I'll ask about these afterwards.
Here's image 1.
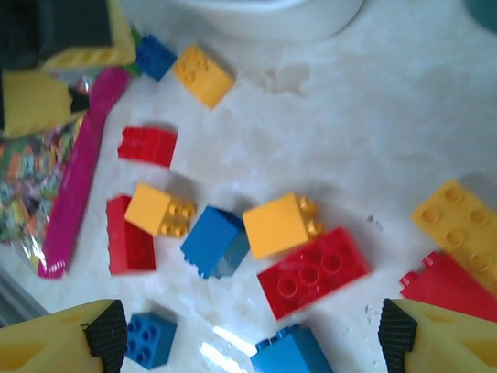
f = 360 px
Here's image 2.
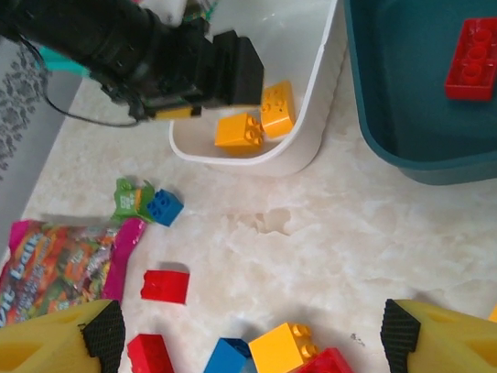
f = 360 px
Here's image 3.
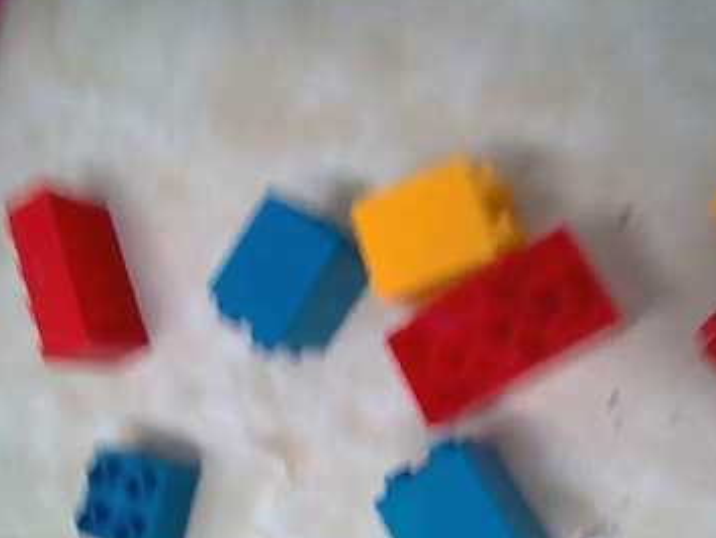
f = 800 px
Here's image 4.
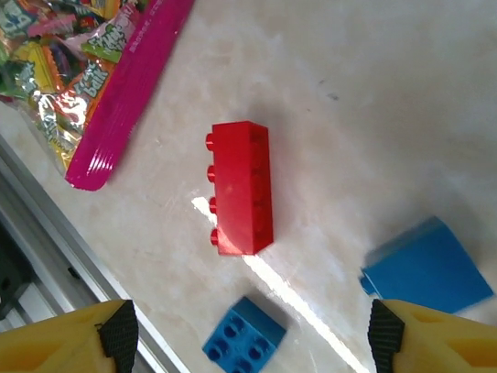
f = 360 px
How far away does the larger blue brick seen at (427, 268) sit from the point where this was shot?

Roughly 5.6 inches.

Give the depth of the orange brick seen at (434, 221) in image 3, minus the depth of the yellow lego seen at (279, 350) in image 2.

-1.7 inches.

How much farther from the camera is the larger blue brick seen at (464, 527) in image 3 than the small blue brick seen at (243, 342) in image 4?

1.2 inches.

